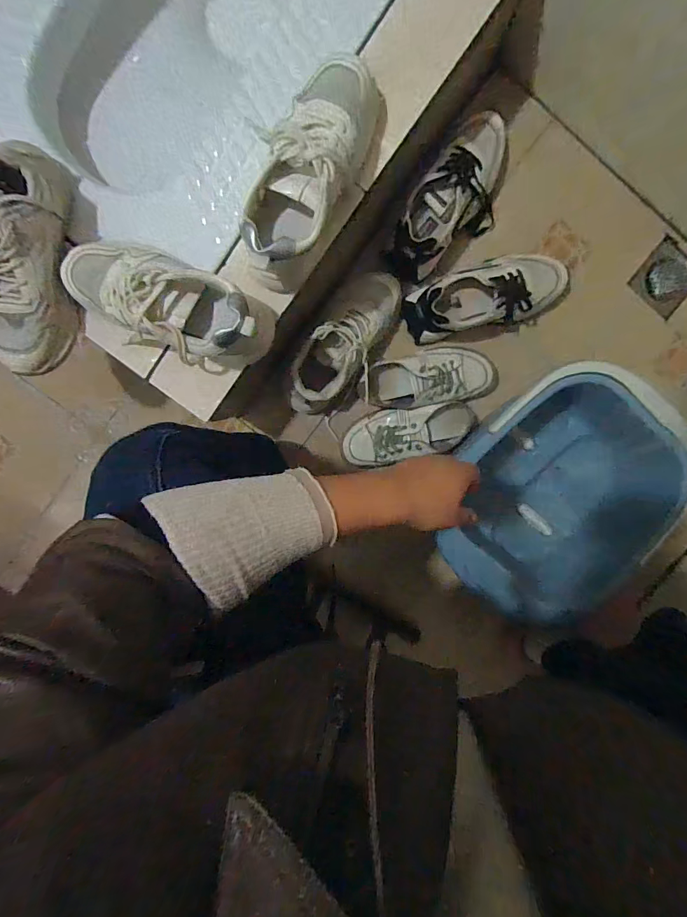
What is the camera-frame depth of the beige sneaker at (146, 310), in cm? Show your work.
Edge pixels: (62, 262), (251, 342)
Real size across the line of sight ≈ 24.9 cm
Size in pixels = √((251 - 62)² + (342 - 262)²) = 205 px
Focal length ≈ 430 px
Depth = focal length · real size / size in pixels = 430 · 24.9 / 205 = 52.2 cm
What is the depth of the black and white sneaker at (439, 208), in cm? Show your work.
Edge pixels: (506, 126), (392, 272)
Real size across the line of sight ≈ 29.7 cm
Size in pixels = √((506 - 392)² + (272 - 126)²) = 185 px
Depth = focal length · real size / size in pixels = 430 · 29.7 / 185 = 69.0 cm
